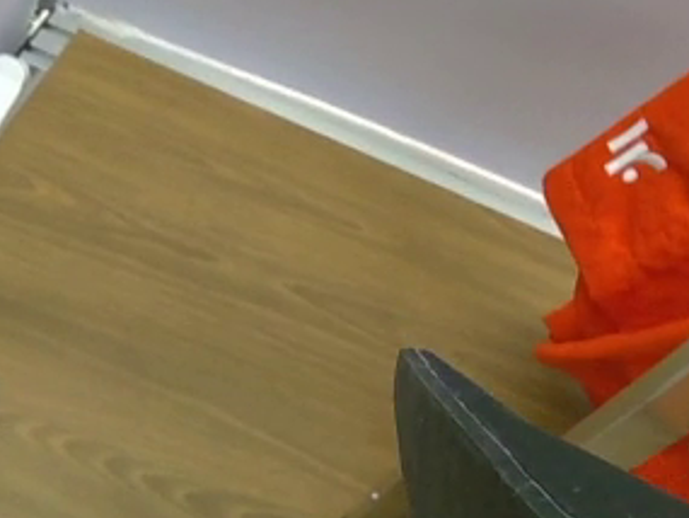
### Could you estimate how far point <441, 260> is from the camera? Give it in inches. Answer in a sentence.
Point <441, 260> has a depth from the camera of 28.1 inches.

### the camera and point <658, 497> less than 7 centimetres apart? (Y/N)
N

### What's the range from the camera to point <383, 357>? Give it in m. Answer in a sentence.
The estimated depth of point <383, 357> from the camera is 0.650 metres.

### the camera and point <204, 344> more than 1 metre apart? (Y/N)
N

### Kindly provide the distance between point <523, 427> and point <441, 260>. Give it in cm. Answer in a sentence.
The real-world distance between point <523, 427> and point <441, 260> is approximately 60.4 centimetres.

